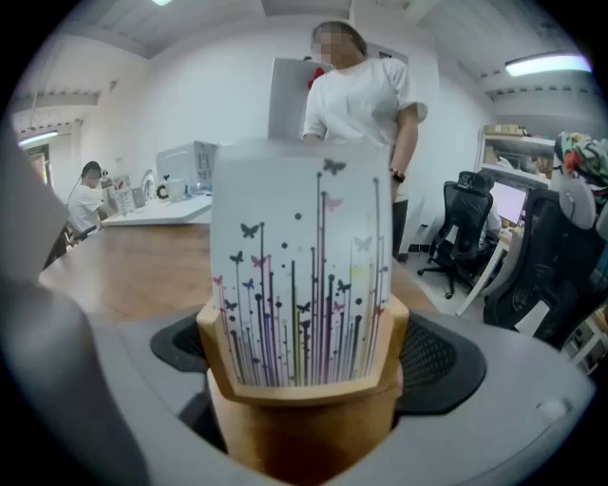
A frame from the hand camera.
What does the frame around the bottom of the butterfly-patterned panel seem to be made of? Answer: It seems to be made of light-coloured wood.
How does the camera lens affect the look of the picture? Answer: The picture has strong fisheye distortion, with curved lines and dark corners.
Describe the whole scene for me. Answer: This is an office-like room with white walls, seen through a wide, rounded lens. In front is a pale panel decorated with butterflies and colourful vertical lines, held in a light wooden-looking frame above a wooden surface. A person in a white T-shirt stands behind it, with another person at the left and black office chairs, a desk with a screen and shelves at the right.
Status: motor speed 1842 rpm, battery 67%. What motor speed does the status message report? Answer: The reported motor speed is 1842 rpm.
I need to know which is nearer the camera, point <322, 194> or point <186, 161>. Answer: The closer one is point <322, 194>.
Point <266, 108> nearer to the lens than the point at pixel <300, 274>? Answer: Nope
